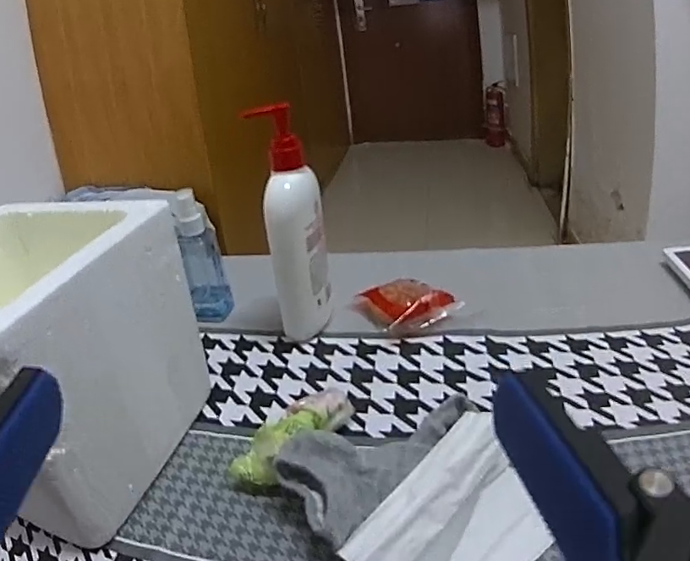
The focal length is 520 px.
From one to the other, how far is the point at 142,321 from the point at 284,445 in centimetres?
11.3

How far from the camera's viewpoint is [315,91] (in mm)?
2869

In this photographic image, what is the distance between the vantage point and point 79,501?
0.240 m

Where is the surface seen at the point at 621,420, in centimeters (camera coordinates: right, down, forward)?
(19.8, 10.3, 32.2)

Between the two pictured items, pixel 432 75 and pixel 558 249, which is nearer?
pixel 558 249

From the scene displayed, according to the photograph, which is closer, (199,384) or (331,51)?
(199,384)

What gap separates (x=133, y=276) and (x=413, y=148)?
3.590m

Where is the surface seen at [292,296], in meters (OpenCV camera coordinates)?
(-0.044, 0.014, 0.431)

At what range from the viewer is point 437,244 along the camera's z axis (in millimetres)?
2309

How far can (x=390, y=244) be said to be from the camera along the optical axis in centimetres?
235.2

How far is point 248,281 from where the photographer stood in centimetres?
56.1

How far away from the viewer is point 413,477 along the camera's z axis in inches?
11.18

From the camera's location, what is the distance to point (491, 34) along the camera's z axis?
11.114ft

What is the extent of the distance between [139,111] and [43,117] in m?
0.385

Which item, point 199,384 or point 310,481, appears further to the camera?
point 199,384

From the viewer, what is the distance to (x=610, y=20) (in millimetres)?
1308

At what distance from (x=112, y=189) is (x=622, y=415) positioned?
5.282 ft

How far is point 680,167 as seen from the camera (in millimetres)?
1160

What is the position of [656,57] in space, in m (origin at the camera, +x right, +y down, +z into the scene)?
(0.806, -0.520, 1.043)

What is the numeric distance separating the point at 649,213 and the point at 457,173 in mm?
1963

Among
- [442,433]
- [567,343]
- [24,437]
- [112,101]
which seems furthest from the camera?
[112,101]

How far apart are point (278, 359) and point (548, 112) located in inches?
103.18

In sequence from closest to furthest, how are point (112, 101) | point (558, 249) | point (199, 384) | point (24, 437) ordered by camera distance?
point (24, 437) → point (199, 384) → point (558, 249) → point (112, 101)
